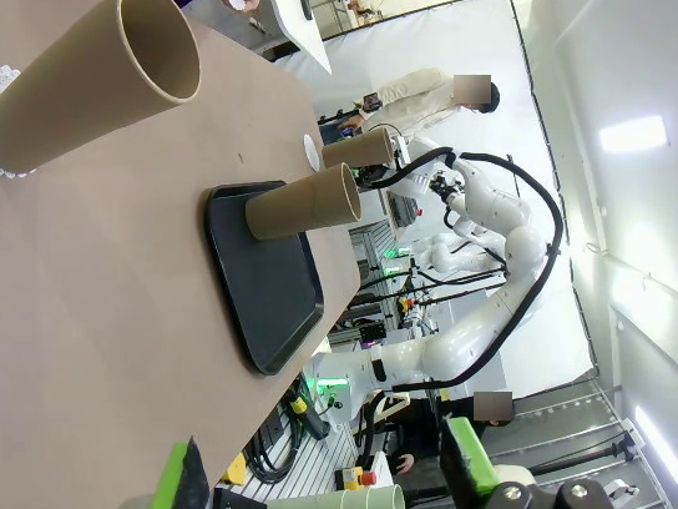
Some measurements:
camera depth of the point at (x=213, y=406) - 46.3 centimeters
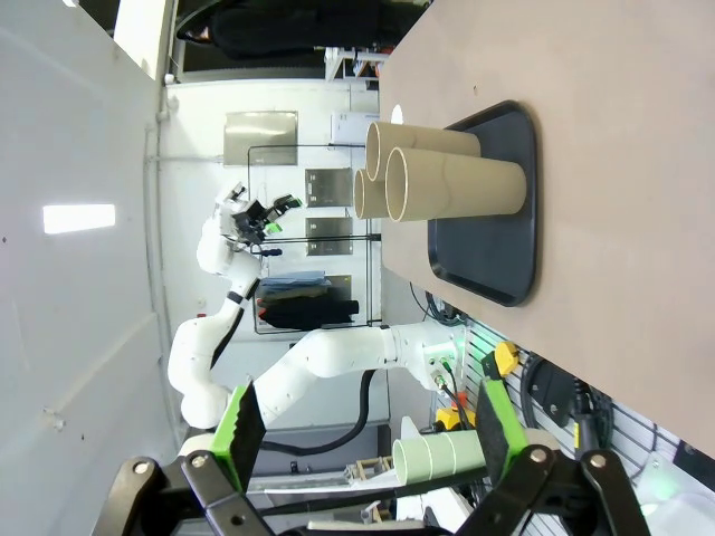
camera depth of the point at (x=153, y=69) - 341.3 centimeters
